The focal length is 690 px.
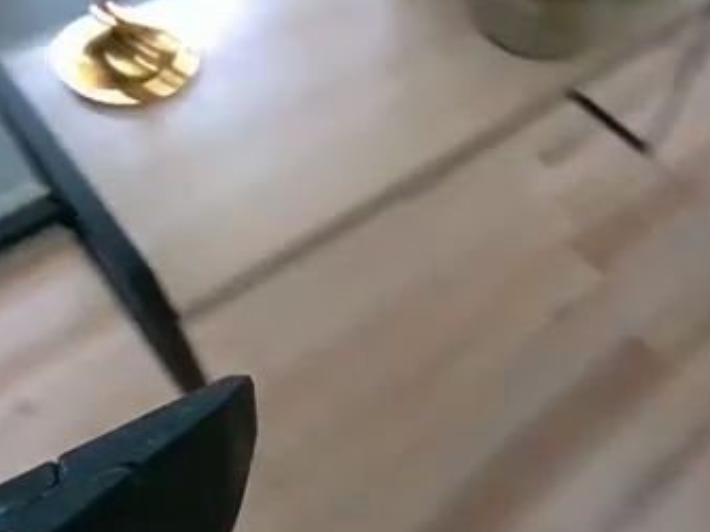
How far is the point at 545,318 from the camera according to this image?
1.512 feet

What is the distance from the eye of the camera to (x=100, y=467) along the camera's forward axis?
76mm

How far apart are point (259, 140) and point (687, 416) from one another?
1.026 ft

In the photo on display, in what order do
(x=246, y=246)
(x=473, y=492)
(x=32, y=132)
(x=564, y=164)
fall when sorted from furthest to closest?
(x=564, y=164), (x=473, y=492), (x=32, y=132), (x=246, y=246)

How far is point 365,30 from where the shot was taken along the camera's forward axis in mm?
403

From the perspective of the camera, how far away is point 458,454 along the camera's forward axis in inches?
16.22

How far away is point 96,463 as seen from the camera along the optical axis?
0.077 meters

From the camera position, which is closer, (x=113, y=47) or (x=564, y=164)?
(x=113, y=47)

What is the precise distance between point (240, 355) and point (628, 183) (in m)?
0.322

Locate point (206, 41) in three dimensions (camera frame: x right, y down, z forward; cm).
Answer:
(-8.0, -12.4, 39.8)

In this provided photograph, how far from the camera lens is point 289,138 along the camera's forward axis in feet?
1.174

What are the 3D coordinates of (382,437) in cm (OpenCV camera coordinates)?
(1.8, 10.6, 42.0)

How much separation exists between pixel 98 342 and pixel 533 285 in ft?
0.959

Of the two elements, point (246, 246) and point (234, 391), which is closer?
point (234, 391)

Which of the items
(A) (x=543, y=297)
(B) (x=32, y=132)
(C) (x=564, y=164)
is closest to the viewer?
(B) (x=32, y=132)

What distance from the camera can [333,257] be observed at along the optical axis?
494 millimetres

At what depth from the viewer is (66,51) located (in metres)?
0.387

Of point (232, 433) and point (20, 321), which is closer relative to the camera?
point (232, 433)

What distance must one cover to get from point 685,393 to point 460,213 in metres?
0.204

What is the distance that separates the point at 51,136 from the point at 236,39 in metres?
0.112

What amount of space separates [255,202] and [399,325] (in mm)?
164

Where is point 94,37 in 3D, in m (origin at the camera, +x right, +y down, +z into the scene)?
(-0.133, -0.118, 0.379)

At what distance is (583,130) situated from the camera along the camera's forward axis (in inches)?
21.89
